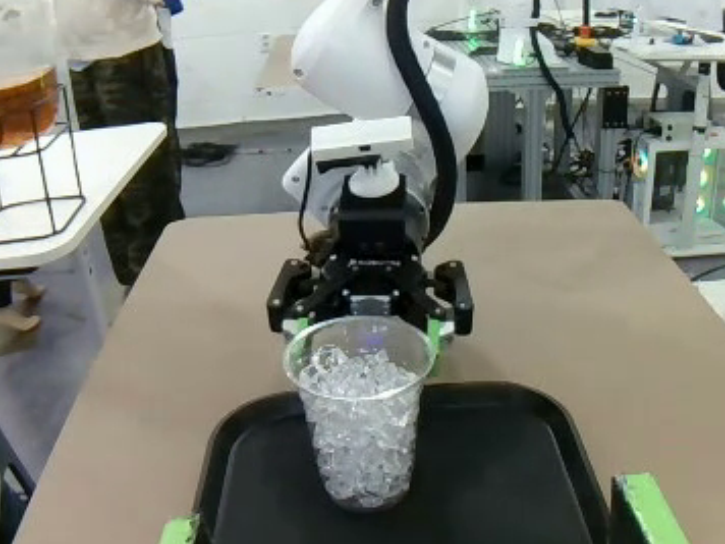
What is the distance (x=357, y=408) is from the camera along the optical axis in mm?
409

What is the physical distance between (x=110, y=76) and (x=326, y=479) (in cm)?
196.3

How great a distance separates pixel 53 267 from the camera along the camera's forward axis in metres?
2.719

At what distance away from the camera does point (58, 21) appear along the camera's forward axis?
2032mm

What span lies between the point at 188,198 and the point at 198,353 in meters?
2.954

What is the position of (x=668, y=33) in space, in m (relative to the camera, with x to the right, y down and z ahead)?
(1.122, -0.896, 2.471)

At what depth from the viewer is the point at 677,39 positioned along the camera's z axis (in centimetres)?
245.8

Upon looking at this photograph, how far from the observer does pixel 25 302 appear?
7.920 ft

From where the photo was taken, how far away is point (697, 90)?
2719 millimetres

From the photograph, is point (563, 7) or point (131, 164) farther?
point (563, 7)

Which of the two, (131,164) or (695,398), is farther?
(131,164)

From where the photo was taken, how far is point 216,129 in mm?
4298

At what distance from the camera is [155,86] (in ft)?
7.318

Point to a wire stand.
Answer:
[23,180]

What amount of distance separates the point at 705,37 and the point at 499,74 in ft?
3.072

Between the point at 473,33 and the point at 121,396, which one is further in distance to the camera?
the point at 473,33

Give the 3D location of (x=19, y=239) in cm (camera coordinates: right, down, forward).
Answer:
(-44.0, -4.4, 87.4)

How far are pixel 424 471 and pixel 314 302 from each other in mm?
146
